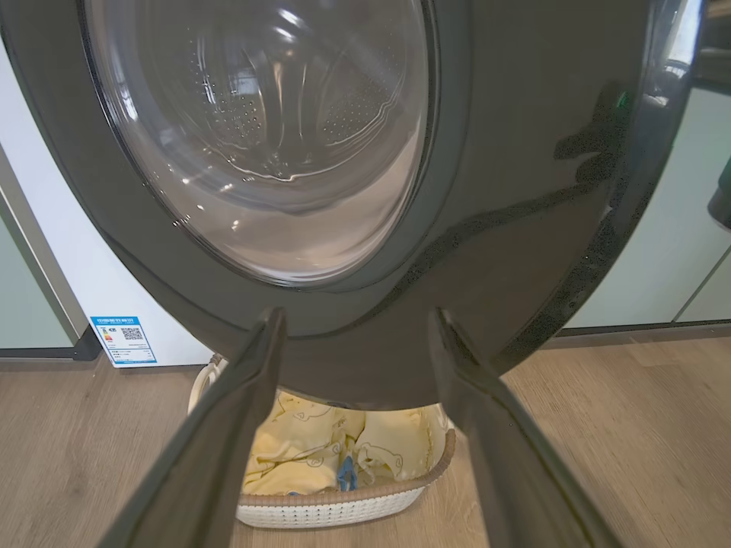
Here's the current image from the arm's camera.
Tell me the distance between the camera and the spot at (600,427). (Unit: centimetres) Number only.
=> 63.2
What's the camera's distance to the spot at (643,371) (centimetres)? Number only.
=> 73.9
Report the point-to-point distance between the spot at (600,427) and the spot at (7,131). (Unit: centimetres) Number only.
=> 90.5
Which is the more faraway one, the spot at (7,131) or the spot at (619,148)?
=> spot at (7,131)
